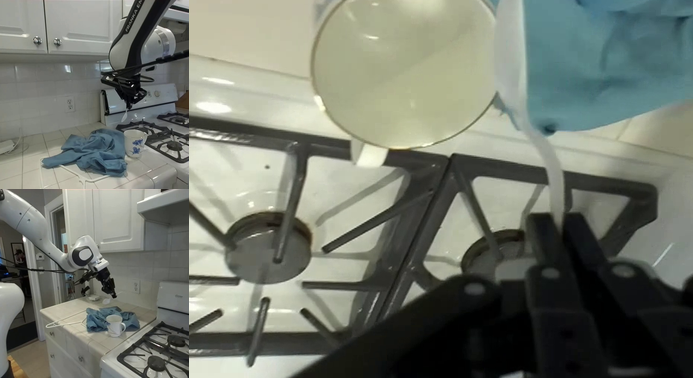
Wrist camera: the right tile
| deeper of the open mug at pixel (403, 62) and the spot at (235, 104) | spot at (235, 104) |
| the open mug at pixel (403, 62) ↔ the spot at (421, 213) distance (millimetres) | 226 |
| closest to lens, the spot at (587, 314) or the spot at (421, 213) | spot at (587, 314) |
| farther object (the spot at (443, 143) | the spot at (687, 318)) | spot at (443, 143) |
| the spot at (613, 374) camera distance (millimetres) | 95 |
